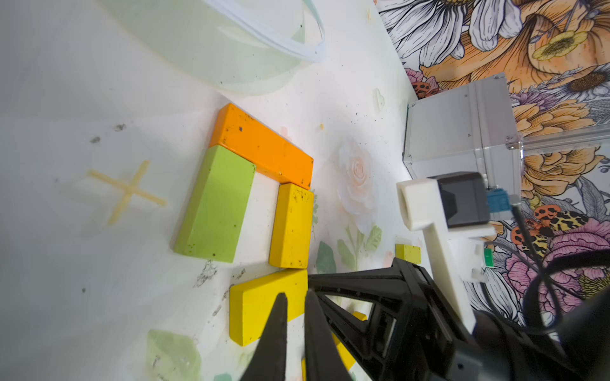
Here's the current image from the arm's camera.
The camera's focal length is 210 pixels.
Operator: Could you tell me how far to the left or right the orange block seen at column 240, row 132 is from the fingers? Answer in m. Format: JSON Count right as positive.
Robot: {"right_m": -0.038}
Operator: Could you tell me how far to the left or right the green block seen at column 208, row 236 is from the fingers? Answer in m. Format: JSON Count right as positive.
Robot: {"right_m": -0.049}
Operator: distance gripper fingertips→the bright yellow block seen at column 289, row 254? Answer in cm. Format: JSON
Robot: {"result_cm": 6.2}
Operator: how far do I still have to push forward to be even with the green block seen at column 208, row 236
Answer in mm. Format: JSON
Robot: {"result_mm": 30}
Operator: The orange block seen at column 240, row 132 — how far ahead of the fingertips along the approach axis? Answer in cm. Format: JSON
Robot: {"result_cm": 7.5}
